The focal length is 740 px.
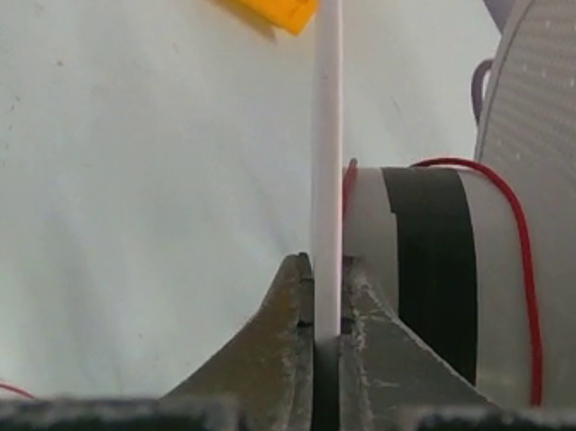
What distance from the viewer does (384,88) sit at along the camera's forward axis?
29.86 inches

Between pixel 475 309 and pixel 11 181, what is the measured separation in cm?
42.5

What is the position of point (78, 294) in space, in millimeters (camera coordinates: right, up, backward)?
(-138, -52, -505)

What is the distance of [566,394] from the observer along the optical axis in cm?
14.9

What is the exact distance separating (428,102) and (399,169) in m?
0.626

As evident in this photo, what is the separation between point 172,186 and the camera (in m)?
0.578

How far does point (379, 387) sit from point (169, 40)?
589 mm

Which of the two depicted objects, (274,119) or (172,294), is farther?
(274,119)

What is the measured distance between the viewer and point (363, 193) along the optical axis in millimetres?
171

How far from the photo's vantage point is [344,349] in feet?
0.314

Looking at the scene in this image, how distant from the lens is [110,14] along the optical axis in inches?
24.23

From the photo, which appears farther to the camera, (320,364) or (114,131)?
(114,131)

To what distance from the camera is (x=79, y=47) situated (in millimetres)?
587

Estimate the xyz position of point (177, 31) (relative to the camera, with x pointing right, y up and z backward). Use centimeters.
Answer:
(-9.5, 16.0, -64.3)

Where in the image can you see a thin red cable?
(526, 265)

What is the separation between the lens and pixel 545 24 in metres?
0.188

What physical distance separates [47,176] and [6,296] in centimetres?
9.3

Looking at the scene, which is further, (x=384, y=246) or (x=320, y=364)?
(x=384, y=246)
